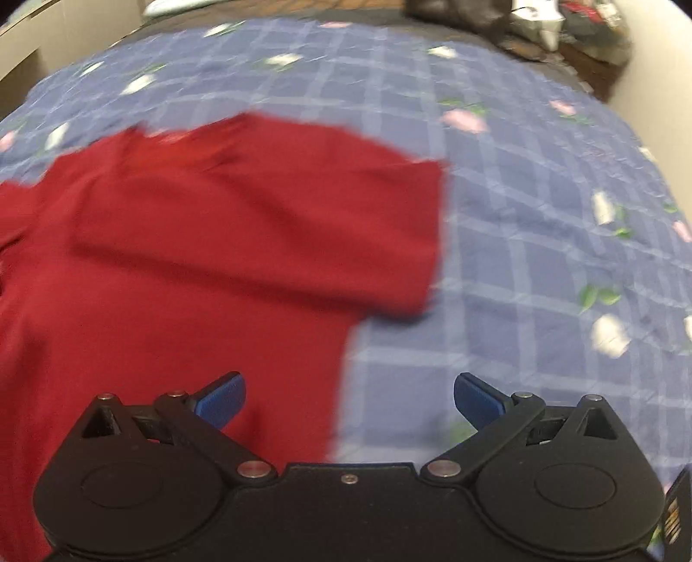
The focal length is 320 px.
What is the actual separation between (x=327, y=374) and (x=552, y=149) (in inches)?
15.41

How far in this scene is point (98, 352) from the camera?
0.188 meters

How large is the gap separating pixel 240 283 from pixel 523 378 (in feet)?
0.708

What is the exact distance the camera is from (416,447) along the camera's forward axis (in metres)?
0.187

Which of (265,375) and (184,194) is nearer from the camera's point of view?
(265,375)

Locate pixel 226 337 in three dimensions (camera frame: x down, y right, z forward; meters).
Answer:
(0.026, -0.082, 0.203)

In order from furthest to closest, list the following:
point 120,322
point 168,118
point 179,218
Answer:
1. point 168,118
2. point 179,218
3. point 120,322

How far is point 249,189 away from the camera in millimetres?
254

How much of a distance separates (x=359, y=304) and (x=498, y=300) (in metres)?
0.112

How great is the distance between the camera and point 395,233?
24.0cm

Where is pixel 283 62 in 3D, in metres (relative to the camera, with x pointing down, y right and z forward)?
(-0.338, -0.096, 0.366)

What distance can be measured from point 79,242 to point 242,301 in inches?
7.76

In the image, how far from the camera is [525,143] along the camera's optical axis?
0.324 metres

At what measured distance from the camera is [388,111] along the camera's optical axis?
32.2cm

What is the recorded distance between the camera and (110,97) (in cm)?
34.0

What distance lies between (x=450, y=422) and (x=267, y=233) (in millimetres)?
189

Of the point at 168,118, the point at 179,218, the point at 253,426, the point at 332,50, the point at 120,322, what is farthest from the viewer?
the point at 332,50

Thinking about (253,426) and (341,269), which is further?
(341,269)

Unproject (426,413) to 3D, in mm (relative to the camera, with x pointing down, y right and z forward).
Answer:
(75, 49, 196)

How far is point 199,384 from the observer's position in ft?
0.615

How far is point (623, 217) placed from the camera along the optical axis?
0.298 m

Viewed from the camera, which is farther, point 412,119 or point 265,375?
point 412,119

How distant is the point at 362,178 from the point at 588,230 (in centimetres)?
25.5
